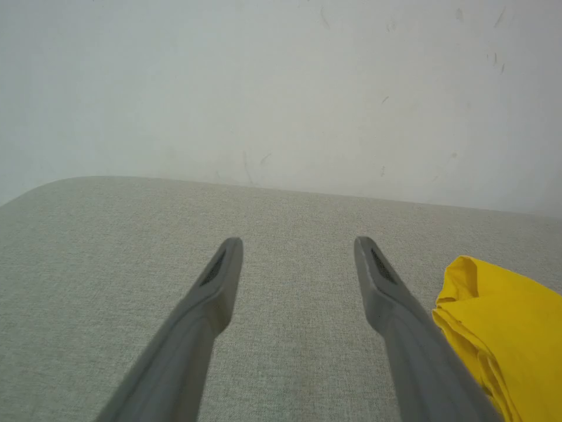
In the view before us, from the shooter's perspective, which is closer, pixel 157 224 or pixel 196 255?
pixel 196 255

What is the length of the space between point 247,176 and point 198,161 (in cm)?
9.9

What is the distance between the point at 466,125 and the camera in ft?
1.590

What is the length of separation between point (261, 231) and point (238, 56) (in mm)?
318

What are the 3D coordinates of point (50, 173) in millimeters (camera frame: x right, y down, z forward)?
(-478, -79, 632)

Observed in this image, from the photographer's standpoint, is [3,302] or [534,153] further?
[534,153]

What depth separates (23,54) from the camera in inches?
20.01

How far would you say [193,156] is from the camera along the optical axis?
0.580 metres

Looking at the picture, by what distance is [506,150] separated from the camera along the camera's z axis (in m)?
0.500

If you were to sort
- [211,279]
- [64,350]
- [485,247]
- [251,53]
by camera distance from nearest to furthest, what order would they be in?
[211,279]
[64,350]
[485,247]
[251,53]

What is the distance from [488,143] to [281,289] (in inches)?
19.65

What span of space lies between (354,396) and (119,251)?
9.46 inches

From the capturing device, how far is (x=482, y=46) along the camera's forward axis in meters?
0.417

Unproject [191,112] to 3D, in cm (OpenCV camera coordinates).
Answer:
(-16.0, -17.8, 53.3)

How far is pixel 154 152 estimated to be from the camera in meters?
0.583

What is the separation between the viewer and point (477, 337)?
0.177 m

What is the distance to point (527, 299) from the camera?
0.196 meters

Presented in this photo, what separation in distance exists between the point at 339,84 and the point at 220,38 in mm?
204

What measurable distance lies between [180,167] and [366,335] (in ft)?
1.644

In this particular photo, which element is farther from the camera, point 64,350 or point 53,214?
point 53,214

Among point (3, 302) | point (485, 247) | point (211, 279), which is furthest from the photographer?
point (485, 247)

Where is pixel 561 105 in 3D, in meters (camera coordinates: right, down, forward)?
(0.495, -0.186, 0.446)

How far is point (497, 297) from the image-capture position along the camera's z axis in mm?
201
